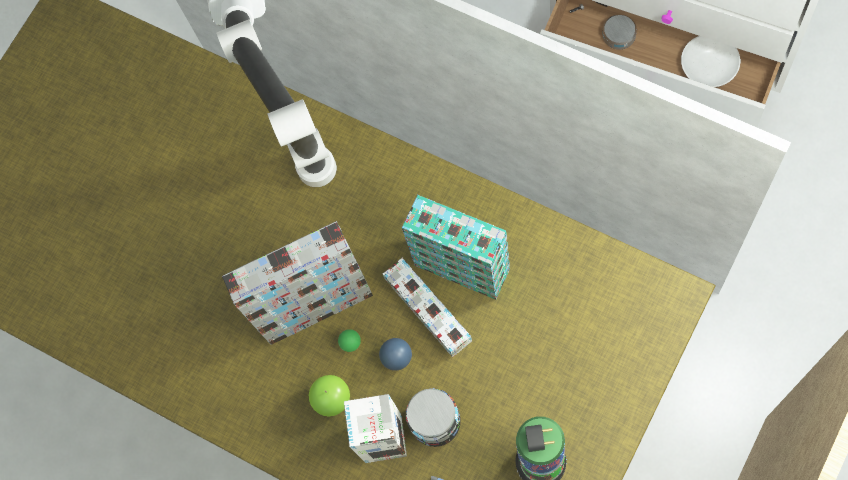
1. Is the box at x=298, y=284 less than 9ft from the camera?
yes
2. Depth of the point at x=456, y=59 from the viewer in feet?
8.4ft
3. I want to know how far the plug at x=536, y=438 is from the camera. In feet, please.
6.4ft
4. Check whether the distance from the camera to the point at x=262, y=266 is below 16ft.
yes
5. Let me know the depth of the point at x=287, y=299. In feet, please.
7.0ft
